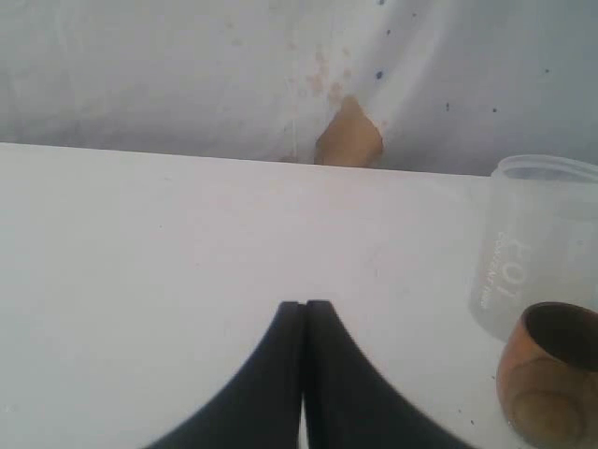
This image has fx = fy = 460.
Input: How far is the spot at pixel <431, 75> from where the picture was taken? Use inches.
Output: About 28.0in.
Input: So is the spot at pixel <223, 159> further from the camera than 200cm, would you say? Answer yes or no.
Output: No.
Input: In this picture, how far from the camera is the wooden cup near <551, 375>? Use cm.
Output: About 27.7cm.
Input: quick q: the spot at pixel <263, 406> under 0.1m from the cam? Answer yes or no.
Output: Yes.
